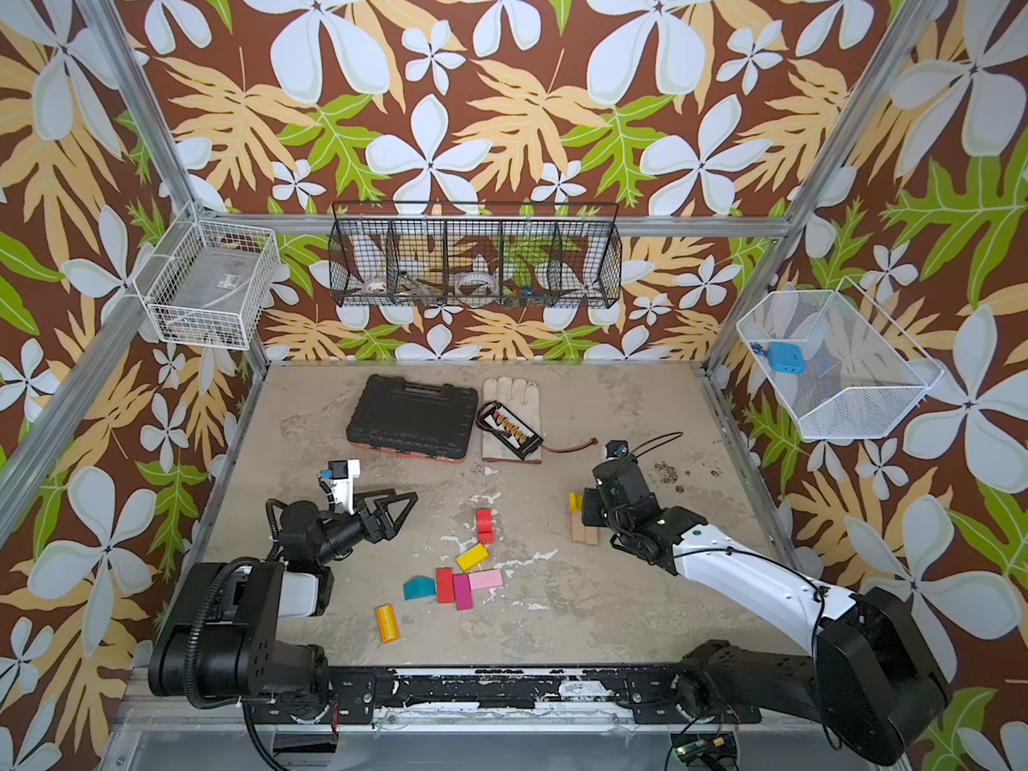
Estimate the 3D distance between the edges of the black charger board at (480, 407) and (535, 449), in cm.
16.1
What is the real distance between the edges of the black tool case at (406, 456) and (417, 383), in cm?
19.6
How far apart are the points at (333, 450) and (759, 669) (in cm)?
84.8
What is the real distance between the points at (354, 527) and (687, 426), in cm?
80.2
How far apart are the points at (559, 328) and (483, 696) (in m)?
0.824
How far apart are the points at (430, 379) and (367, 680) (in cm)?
67.4
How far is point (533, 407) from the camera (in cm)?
112.5
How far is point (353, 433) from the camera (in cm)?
102.8
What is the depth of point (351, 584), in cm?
87.7
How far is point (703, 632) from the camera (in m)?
0.827
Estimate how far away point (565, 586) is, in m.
0.877
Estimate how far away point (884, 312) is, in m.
0.742
